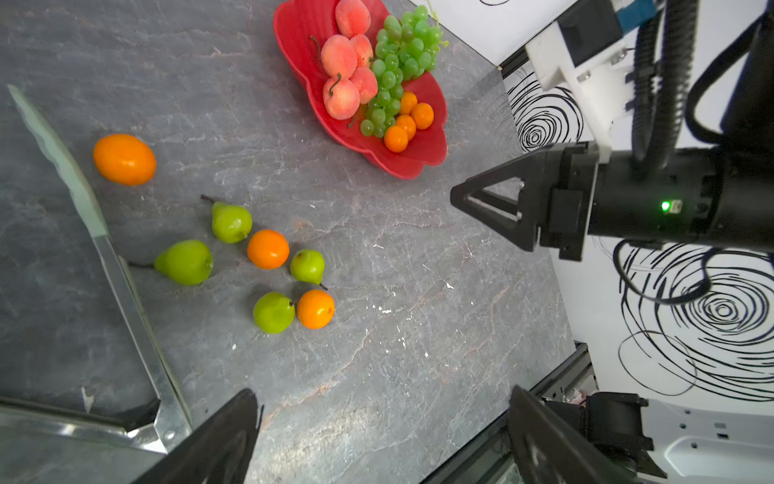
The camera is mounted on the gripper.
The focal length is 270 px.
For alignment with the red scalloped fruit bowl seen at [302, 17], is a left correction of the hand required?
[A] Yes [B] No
A
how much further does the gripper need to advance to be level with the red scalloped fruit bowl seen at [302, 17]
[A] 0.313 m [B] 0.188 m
A
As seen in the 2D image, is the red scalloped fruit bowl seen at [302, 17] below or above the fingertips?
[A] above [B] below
A
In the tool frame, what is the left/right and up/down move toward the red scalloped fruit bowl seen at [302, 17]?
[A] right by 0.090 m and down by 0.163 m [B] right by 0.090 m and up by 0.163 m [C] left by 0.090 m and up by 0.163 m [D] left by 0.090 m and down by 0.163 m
C
